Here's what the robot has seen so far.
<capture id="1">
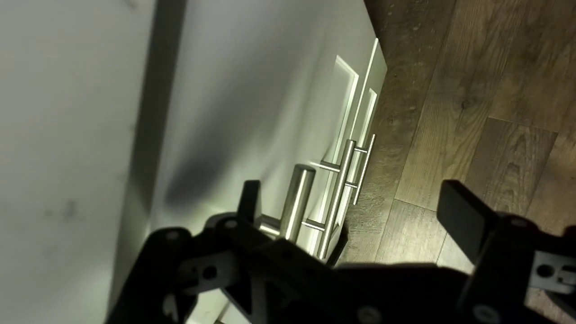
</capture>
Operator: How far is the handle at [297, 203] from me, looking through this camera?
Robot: 17.9cm from the camera.
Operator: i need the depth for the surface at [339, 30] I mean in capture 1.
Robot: Depth: 30.3cm.
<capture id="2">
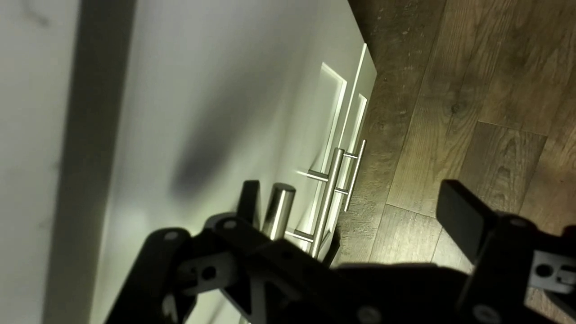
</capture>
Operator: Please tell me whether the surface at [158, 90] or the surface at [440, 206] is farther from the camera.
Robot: I'd go with the surface at [440, 206].
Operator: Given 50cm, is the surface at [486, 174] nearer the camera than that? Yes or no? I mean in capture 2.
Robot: No.
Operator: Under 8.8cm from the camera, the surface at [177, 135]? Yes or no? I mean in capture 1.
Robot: No.
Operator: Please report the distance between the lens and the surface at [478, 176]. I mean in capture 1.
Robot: Estimated at 86.2cm.
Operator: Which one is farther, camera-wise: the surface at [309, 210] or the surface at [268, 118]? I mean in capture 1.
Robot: It would be the surface at [309, 210].
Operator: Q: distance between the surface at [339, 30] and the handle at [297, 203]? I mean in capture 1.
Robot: Around 19.5cm, point to point.
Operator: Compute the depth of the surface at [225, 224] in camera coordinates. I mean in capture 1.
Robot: The depth is 11.5cm.
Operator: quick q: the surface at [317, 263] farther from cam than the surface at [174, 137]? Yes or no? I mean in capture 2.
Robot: No.
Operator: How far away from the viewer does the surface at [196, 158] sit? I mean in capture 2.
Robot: It's about 14.1cm away.
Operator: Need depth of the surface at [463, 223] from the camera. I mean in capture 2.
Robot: Maybe 13.8cm.
